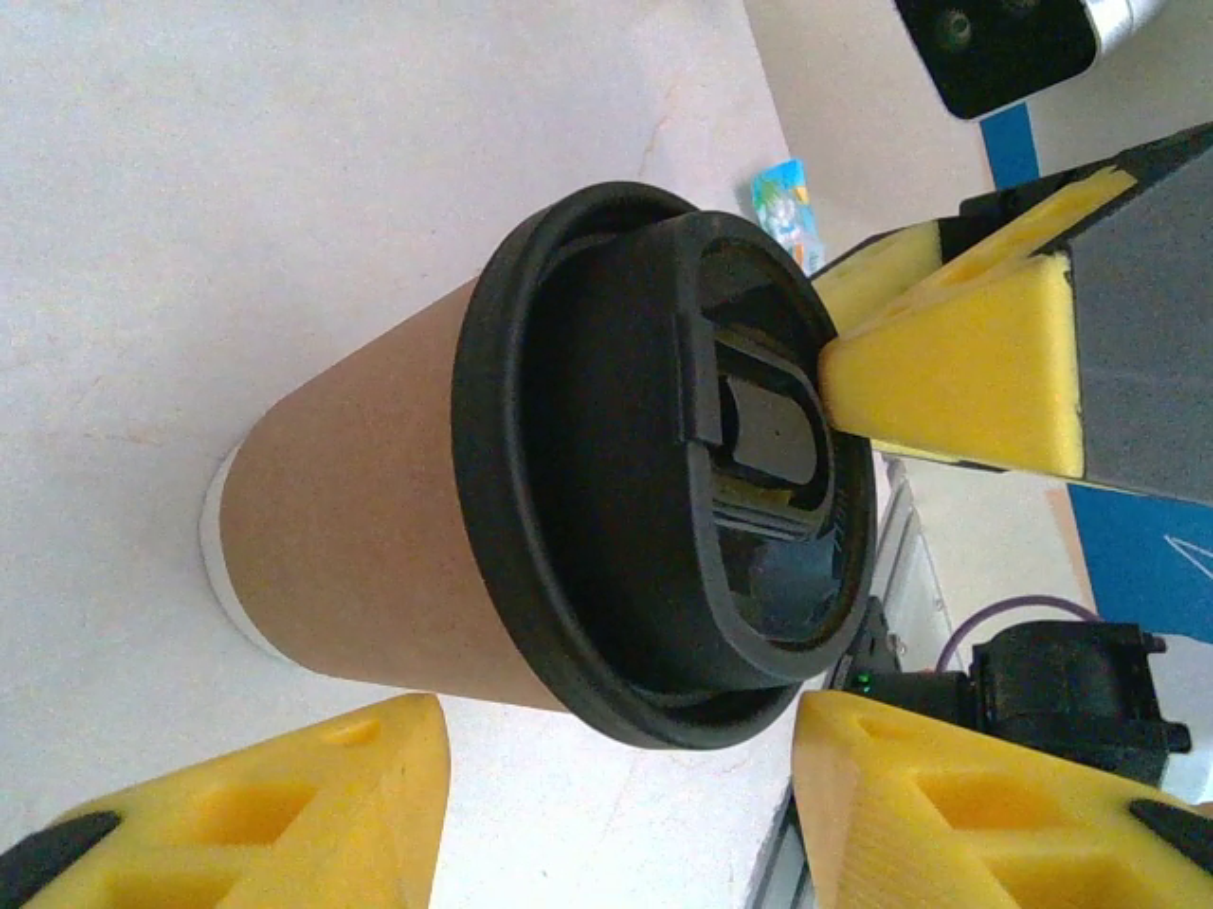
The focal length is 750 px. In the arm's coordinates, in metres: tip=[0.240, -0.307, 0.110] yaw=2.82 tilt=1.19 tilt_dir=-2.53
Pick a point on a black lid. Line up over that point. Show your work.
Black lid: pixel (671, 512)
Going straight down, the gripper lands at: (620, 730)
Error right in the picture ~ -0.017 m, after correcting for the viewing angle (in raw pixels, the point is right of the landing spot)
Error up in the picture ~ 0.021 m
Picture right, in the arm's axes = (cos(yaw), sin(yaw)) = (cos(2.82), sin(2.82)) = (-0.949, 0.316)
Picture up, in the arm's axes = (-sin(yaw), cos(yaw)) = (-0.316, -0.949)
Move = error right * picture right + error up * picture up = -0.017 * (-0.949, 0.316) + 0.021 * (-0.316, -0.949) = (0.009, -0.025) m
Target = tip + move = (0.240, -0.307) + (0.009, -0.025) = (0.249, -0.332) m
Distance to move = sqrt(0.009**2 + (-0.025)**2) = 0.027 m
Lined up already (within 0.02 m)? 0.027 >= 0.02, so no
